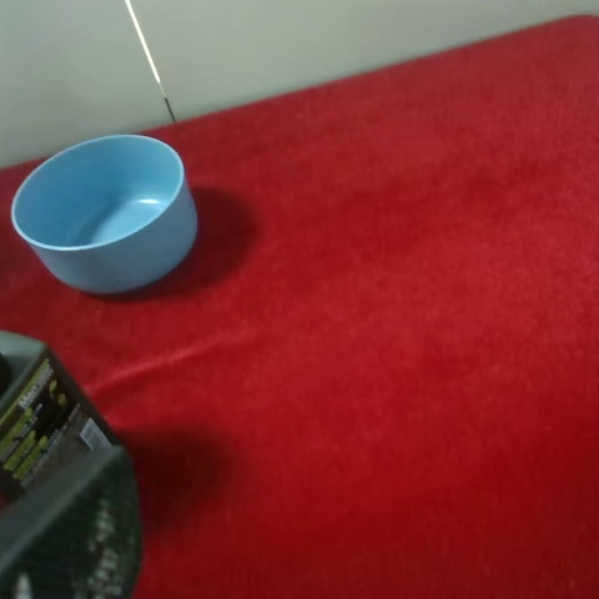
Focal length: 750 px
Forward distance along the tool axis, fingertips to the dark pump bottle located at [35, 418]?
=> Looks like 21.2 cm.
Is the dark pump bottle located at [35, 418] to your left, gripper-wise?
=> yes
